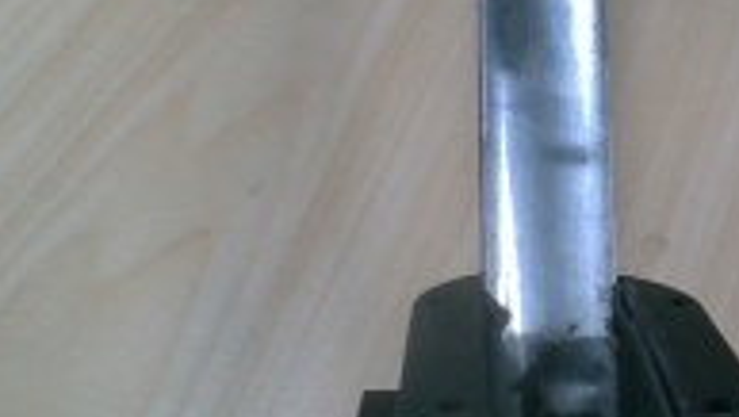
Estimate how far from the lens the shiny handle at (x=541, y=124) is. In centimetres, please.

The camera is 10.3 cm from the shiny handle at (x=541, y=124).

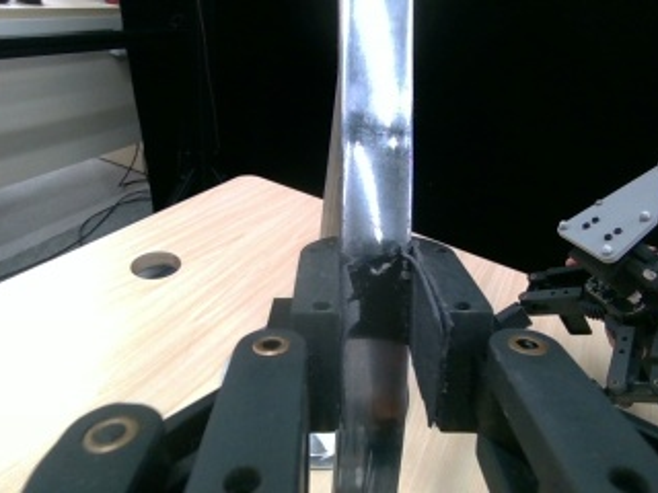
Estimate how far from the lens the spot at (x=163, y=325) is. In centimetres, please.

The camera is 39.3 cm from the spot at (x=163, y=325).

